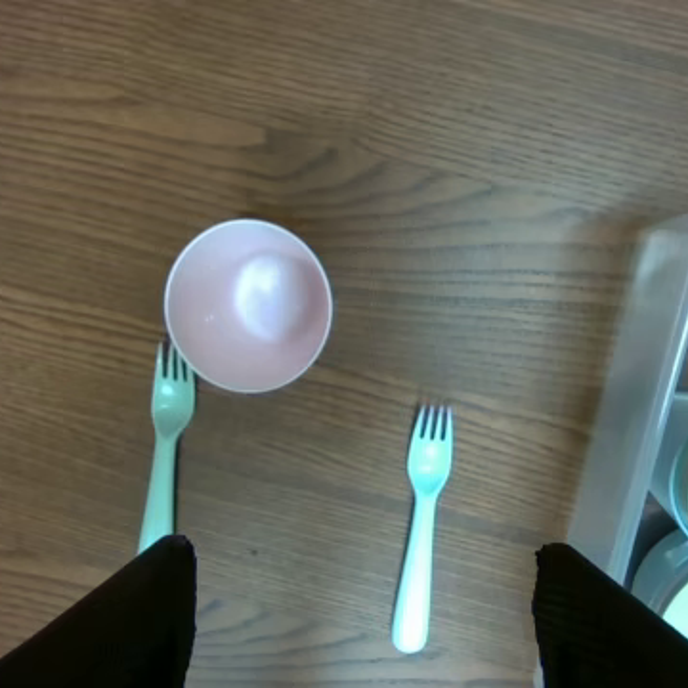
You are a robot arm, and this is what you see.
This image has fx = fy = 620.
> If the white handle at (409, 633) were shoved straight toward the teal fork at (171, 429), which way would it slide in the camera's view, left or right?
left
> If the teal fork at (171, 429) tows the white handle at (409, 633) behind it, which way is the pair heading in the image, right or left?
left
